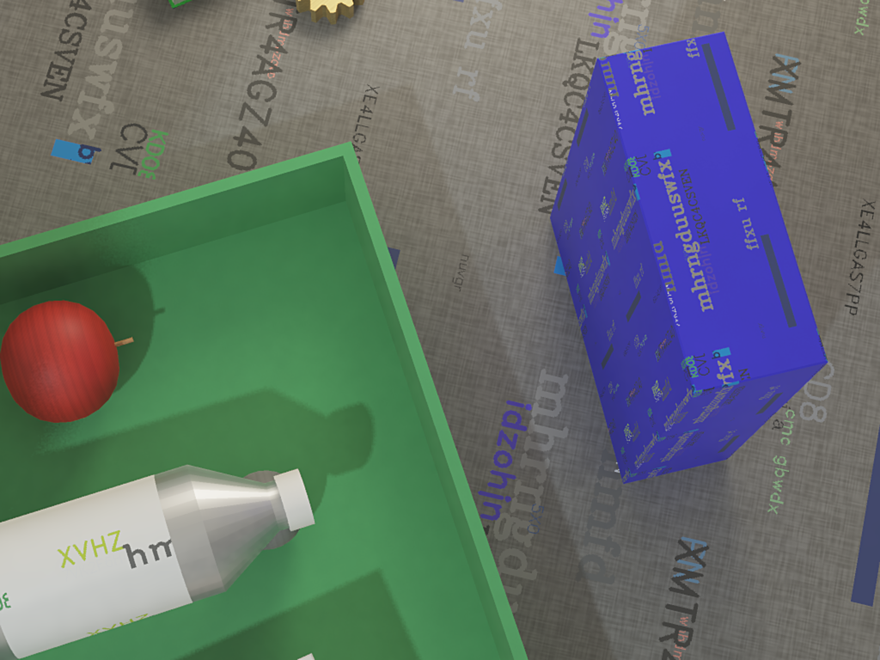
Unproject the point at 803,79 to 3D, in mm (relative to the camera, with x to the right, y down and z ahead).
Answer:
(221, -152, 1009)

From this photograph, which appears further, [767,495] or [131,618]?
[767,495]

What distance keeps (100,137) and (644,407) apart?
0.372m

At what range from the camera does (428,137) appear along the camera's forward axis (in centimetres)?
99.0

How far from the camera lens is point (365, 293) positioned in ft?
3.147

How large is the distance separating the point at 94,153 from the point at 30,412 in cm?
17.2

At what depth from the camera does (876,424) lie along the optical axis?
952 millimetres

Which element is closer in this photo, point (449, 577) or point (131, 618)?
point (131, 618)

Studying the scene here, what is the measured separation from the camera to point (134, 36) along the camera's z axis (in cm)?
100.1

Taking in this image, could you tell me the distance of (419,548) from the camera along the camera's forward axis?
92.1cm

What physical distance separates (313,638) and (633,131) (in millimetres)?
338

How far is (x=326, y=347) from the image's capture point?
95.0 cm

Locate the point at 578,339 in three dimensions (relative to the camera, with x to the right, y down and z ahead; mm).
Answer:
(80, 6, 959)

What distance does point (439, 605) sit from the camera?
91.2 cm

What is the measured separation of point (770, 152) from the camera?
0.995 metres

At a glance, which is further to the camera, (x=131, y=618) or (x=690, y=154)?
(x=131, y=618)

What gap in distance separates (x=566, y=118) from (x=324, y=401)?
227 mm

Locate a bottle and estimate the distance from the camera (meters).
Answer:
(135, 552), 0.819 meters
